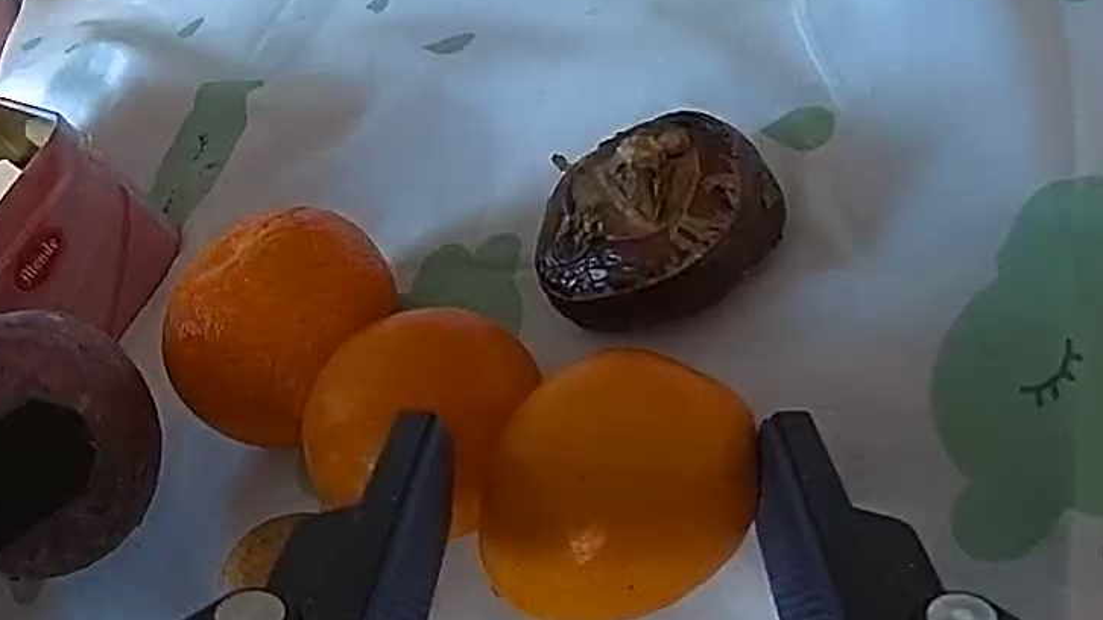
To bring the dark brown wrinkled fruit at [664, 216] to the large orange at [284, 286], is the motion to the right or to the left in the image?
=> left
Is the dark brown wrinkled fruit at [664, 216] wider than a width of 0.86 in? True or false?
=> True.
